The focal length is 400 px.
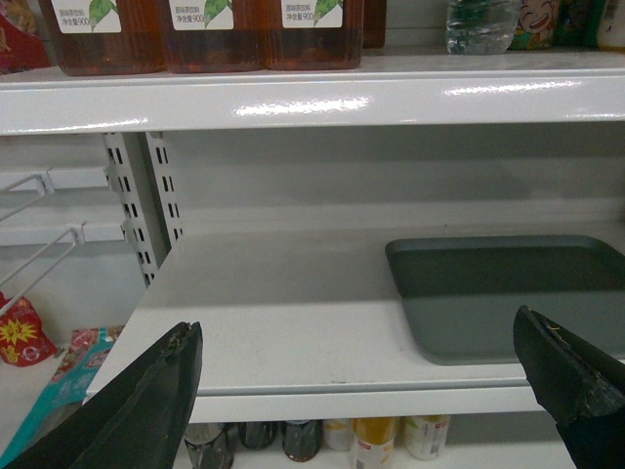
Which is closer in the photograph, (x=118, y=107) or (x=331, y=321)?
(x=118, y=107)

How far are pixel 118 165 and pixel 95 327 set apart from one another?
0.355 metres

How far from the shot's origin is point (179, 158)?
0.629 metres

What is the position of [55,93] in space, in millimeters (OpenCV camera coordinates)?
(-165, -92, 241)

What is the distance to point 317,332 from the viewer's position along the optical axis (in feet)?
1.547

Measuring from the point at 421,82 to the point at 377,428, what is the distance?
47.0 cm

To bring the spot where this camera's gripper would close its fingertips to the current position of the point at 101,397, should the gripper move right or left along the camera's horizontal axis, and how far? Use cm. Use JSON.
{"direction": "left", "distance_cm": 5.0}

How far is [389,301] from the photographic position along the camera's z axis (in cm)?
52.1

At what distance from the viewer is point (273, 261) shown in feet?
2.026

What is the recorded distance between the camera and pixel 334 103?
0.250 m

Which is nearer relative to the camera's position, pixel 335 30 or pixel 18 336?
pixel 335 30

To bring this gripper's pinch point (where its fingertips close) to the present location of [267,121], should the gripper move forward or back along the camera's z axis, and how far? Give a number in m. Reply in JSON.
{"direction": "forward", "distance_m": 0.152}

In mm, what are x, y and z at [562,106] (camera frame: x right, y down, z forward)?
(157, -89, 255)

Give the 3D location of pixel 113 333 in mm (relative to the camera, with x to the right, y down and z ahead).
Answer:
(-406, 179, 758)

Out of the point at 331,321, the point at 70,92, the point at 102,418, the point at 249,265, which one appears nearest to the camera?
the point at 102,418

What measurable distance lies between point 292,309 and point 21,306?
0.525 m

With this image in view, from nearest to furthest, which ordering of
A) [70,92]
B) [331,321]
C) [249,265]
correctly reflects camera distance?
[70,92], [331,321], [249,265]

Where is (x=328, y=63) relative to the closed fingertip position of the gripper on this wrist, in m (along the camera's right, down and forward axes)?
(-0.005, -0.144, 0.167)

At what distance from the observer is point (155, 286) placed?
56.2 cm

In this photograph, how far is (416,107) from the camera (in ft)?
0.831

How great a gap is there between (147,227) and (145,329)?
26.2 cm

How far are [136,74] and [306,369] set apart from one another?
31.6 cm

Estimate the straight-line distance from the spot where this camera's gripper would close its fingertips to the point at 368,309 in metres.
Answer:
0.415

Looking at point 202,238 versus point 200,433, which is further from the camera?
point 202,238

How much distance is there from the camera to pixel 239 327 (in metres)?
0.485

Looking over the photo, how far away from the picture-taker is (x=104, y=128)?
0.809ft

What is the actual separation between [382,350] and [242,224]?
358mm
